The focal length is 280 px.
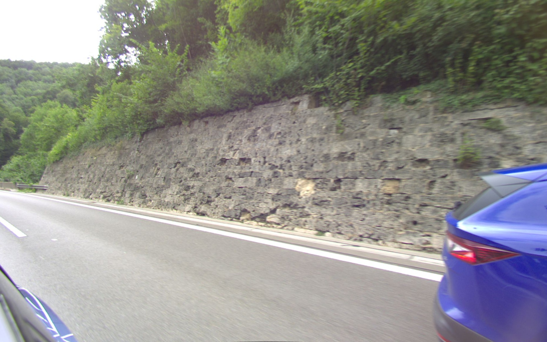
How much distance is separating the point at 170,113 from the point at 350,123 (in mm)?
9282

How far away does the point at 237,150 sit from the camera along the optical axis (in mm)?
10003

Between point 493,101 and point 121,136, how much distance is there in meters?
18.7

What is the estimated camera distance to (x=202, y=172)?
10.9 m

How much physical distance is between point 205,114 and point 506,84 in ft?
33.2

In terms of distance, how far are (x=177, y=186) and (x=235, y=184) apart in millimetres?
3451

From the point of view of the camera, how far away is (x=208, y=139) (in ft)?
37.7

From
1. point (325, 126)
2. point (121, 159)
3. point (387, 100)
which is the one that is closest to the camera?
point (387, 100)

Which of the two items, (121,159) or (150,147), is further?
(121,159)

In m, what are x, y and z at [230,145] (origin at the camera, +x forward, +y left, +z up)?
(10.44, 1.44, 0.89)

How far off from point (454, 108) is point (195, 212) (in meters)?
8.36

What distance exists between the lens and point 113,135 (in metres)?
18.7

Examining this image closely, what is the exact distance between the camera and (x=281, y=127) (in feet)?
29.5

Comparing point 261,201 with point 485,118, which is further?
point 261,201

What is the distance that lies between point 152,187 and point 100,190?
6.36 m

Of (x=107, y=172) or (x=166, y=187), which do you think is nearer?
(x=166, y=187)

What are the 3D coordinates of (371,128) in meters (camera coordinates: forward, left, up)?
(6.97, -2.52, 1.00)

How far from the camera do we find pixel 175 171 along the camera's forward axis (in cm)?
1230

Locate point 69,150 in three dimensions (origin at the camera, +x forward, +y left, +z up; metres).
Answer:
(24.48, 17.24, 1.60)

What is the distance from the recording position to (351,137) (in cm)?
723

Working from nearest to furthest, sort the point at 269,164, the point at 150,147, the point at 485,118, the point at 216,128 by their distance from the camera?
the point at 485,118 → the point at 269,164 → the point at 216,128 → the point at 150,147

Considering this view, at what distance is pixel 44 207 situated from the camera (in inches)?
547

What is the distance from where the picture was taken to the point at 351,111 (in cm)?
752
